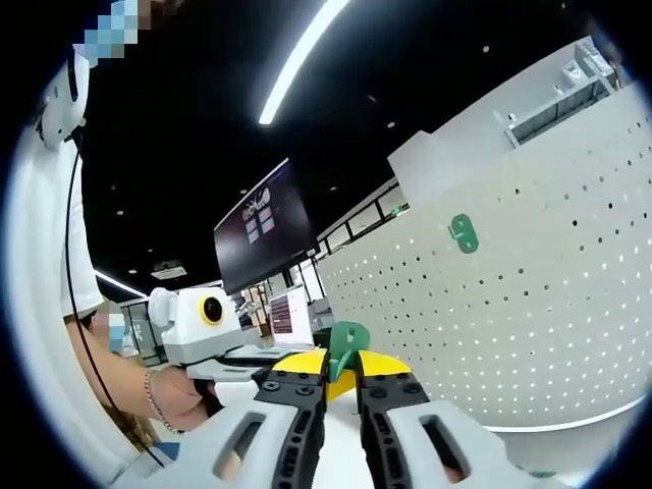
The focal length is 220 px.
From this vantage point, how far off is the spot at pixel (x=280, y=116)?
~1997 mm
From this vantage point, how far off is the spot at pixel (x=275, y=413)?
~48 mm
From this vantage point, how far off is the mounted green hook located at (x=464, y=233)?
~217 mm
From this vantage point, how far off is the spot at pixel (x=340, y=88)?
~1815 mm
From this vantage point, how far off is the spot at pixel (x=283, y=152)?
~2537 mm
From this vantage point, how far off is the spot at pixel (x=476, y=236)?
~205 mm
